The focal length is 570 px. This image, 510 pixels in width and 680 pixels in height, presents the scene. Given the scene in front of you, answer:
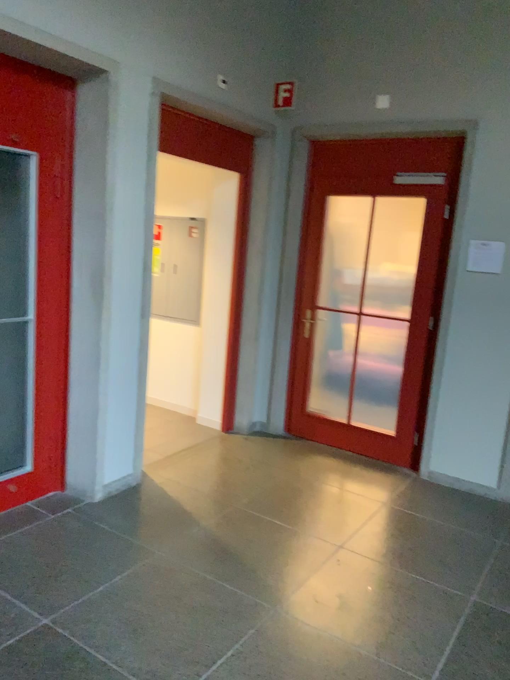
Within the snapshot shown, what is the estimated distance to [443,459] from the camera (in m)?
4.00

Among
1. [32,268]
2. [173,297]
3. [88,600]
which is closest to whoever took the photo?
[88,600]

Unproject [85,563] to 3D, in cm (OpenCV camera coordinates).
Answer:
(-80, 110, 269)

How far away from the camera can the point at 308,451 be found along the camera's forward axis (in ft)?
14.4

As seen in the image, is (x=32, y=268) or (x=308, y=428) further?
(x=308, y=428)

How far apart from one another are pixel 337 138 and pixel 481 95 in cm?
102

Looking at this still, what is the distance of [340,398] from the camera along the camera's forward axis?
450cm

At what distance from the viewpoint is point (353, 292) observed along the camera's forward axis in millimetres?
4344

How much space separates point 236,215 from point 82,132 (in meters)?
1.60

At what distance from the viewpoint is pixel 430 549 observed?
120 inches

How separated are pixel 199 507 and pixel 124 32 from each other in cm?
271

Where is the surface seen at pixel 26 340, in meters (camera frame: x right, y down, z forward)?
(-1.51, 0.05, 3.75)

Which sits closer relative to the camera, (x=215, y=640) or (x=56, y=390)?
(x=215, y=640)

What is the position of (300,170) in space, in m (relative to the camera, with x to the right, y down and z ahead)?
(0.36, -1.28, 4.44)

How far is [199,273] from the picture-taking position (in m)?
4.76

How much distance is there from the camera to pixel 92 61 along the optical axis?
2887 millimetres

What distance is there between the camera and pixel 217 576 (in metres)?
2.67

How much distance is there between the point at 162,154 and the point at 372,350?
6.81ft

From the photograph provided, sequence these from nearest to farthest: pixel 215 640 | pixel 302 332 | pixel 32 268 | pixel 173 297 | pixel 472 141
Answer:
pixel 215 640
pixel 32 268
pixel 472 141
pixel 302 332
pixel 173 297

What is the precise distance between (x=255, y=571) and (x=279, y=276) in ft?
8.16

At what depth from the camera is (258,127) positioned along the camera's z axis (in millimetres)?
4285

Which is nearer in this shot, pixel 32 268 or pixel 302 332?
pixel 32 268

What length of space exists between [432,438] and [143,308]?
222 centimetres
